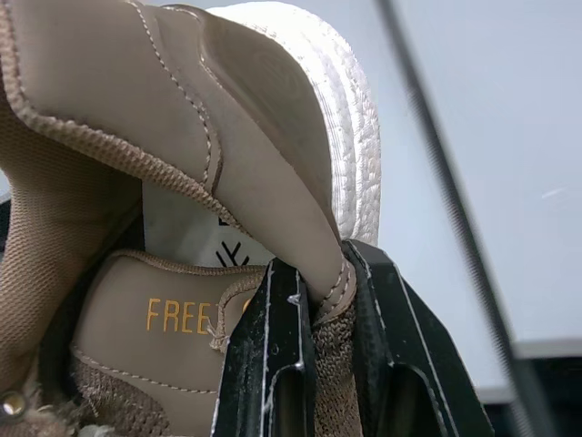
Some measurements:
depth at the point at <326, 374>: 0.08 meters
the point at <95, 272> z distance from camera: 0.11 meters
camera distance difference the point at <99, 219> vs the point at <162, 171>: 0.04 meters
